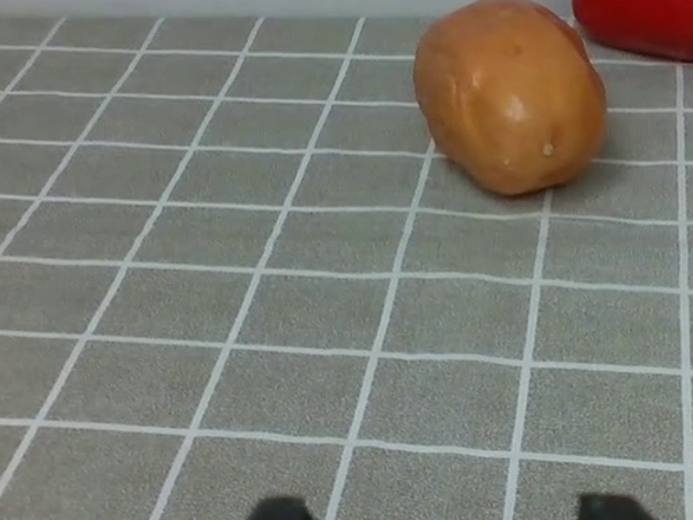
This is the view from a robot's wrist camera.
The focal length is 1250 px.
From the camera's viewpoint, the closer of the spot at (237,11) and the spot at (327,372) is the spot at (327,372).
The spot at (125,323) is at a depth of 387 mm.
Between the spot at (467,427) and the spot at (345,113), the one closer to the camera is the spot at (467,427).
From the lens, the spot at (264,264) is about 407 mm away.
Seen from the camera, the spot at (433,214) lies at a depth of 422 mm.
